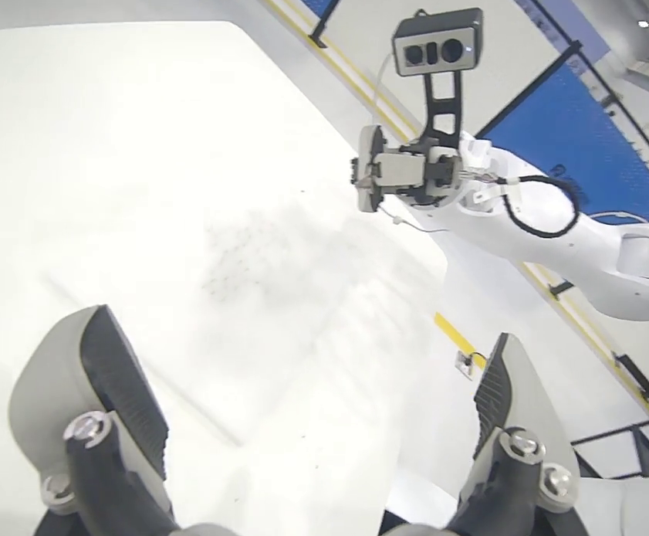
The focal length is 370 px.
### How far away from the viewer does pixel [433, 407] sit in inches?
60.1

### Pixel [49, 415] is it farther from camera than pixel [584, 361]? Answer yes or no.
no

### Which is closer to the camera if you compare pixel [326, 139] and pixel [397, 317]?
pixel [397, 317]

